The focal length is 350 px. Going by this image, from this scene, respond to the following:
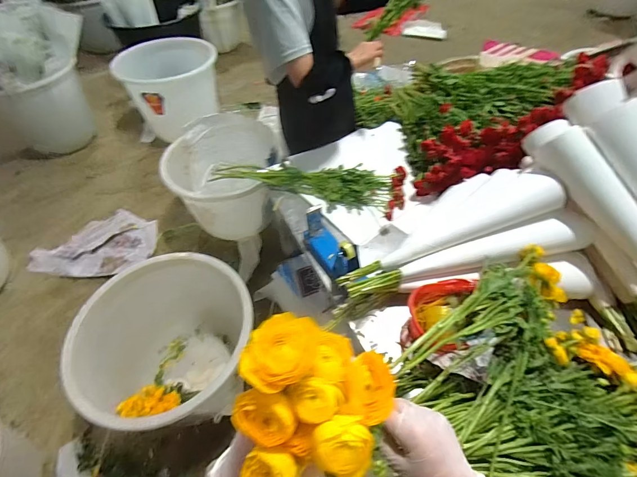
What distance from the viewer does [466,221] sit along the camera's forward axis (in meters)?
0.854

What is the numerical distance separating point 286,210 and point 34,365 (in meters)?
1.386

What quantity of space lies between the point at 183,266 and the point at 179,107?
5.558 ft

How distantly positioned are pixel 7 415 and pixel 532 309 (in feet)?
6.212

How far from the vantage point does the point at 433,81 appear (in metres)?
1.225

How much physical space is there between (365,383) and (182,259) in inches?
47.38

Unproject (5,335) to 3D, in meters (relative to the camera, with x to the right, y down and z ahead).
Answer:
(-1.504, 0.466, 1.673)

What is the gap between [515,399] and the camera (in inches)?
24.16

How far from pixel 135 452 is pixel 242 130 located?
1508mm

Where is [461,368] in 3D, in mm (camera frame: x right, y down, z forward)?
(254, 232, 620)

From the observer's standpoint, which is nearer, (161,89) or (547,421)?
(547,421)

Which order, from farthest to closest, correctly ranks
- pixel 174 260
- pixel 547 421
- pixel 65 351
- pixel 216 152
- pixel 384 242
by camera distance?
pixel 216 152 → pixel 174 260 → pixel 65 351 → pixel 384 242 → pixel 547 421

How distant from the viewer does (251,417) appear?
0.185 m

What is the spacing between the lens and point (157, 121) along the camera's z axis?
2.561m

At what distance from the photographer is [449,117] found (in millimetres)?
998

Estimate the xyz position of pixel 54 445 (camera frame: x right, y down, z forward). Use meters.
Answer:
(-1.030, 0.808, 1.361)

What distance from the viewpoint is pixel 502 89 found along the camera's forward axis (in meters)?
1.012

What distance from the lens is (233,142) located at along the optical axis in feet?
6.220

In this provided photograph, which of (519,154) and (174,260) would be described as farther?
(174,260)

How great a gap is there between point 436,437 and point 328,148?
3.104 feet

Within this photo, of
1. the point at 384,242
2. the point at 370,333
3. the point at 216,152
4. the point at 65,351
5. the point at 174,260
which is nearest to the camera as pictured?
the point at 370,333

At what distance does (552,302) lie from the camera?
0.704 metres

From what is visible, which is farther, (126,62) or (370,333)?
(126,62)
